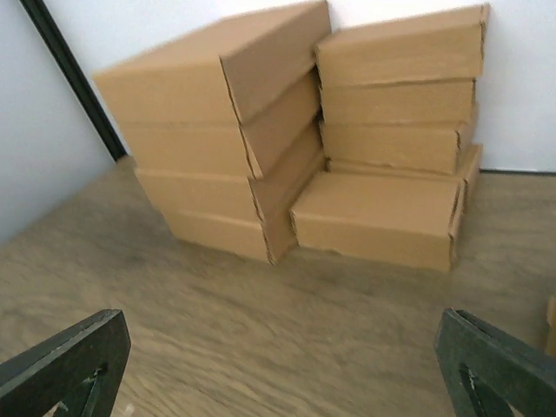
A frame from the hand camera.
* **farther object (the point at (162, 255) | the point at (281, 307)):** point at (162, 255)
* **straight-line distance the point at (43, 102) to the point at (162, 255) (inches):** 20.4
* **the point at (307, 125) depth from viewpoint (inches):** 17.8
* **measured depth of the point at (24, 232) (inches):** 25.6
* **distance between the point at (307, 125) and the point at (24, 232) (inches):** 23.1
